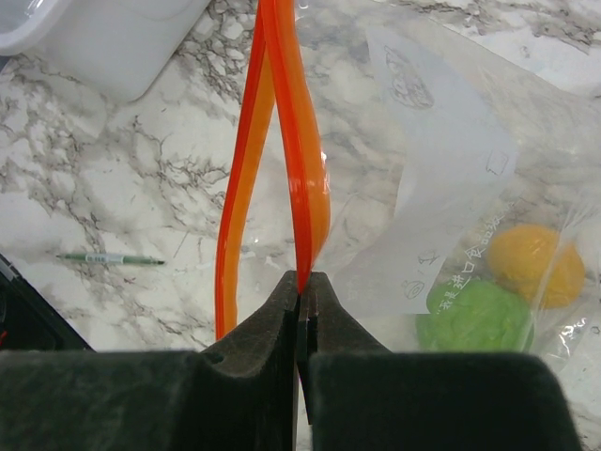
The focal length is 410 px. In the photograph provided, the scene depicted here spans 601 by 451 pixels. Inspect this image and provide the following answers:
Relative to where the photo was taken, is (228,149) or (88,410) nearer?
(88,410)

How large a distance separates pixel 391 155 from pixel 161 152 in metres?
0.24

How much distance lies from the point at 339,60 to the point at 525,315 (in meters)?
0.28

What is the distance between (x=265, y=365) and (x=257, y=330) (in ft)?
0.07

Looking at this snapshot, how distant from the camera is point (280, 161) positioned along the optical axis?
0.40 m

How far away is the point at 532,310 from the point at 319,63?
29.7 centimetres

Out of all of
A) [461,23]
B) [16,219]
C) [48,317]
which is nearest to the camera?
[461,23]

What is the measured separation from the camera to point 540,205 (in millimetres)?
311

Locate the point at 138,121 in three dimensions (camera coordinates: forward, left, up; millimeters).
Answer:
(466, 181, 116)

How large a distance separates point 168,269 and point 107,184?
131 millimetres

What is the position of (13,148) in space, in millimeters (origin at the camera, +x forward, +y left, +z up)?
(522, 355, 95)

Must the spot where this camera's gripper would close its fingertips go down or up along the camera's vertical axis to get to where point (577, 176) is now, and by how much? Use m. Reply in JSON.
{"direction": "up", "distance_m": 0.058}

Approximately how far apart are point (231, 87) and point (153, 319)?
9.83 inches

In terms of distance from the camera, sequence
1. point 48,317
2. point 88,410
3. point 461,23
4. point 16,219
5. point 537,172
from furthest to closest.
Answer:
point 16,219, point 48,317, point 461,23, point 537,172, point 88,410

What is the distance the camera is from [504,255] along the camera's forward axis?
0.29 meters

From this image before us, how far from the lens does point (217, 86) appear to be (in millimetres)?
442

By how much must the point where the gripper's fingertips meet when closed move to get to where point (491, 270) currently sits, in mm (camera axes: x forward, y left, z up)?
(146, -141, -14)

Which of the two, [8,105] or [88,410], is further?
[8,105]

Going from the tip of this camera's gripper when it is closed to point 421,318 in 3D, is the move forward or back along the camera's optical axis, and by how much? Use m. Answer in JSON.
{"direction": "forward", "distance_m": 0.159}

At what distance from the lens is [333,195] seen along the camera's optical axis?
371 mm

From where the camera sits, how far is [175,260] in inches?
16.13

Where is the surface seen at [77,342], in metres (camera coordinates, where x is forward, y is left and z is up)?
(0.426, 0.227, -0.120)

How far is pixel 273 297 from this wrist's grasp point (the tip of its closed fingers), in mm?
36

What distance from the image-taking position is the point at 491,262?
0.971 feet

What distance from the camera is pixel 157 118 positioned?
18.04 inches

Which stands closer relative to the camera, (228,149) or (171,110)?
(228,149)

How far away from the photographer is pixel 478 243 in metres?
0.30
